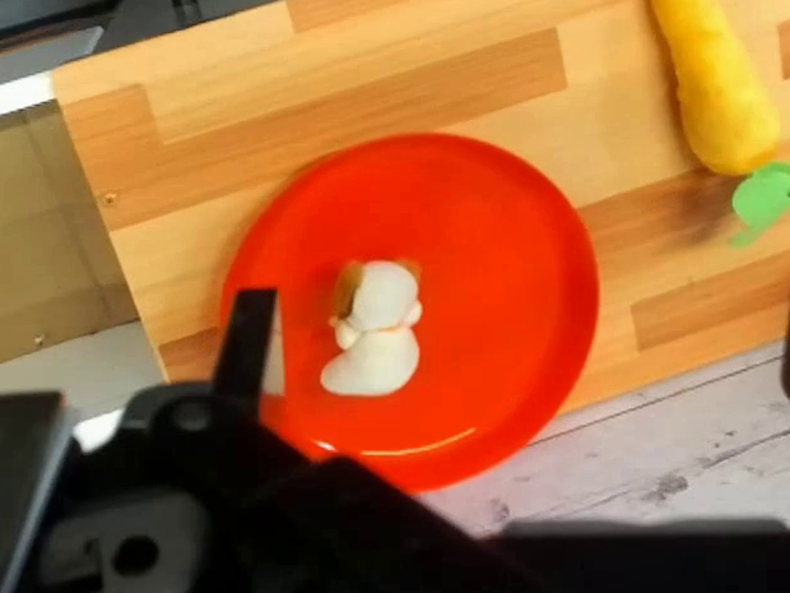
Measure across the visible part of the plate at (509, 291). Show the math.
Actual span ≈ 17.1 cm
Opposite edges: (243, 237), (582, 369)
Span in pixels = √((582 - 243)² + (369 - 237)²) = 364 px
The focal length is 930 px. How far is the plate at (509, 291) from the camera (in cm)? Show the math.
Depth = focal length × actual span / span in pixels = 930 × 17.1 / 364 = 43.7 cm
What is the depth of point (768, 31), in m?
0.440
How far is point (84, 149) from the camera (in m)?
0.411
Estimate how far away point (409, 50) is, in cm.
42.2
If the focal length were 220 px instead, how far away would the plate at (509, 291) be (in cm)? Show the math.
Depth = focal length × actual span / span in pixels = 220 × 17.1 / 364 = 10.3 cm
